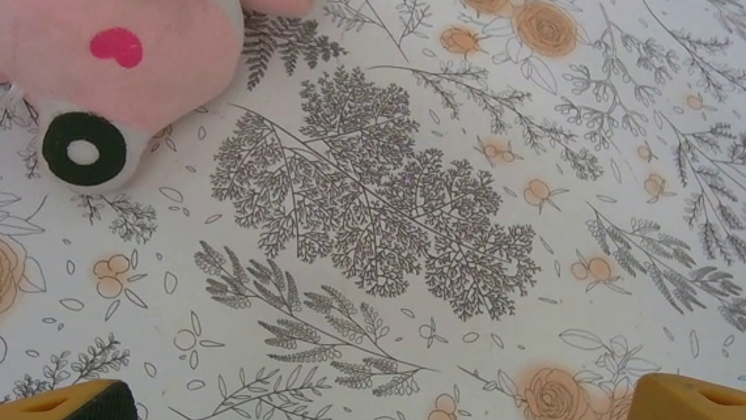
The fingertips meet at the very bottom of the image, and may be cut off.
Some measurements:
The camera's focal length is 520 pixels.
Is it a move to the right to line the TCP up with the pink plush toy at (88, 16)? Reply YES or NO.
NO
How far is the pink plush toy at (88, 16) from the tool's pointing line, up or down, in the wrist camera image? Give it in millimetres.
up: 58
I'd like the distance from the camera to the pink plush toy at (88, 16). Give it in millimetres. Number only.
164
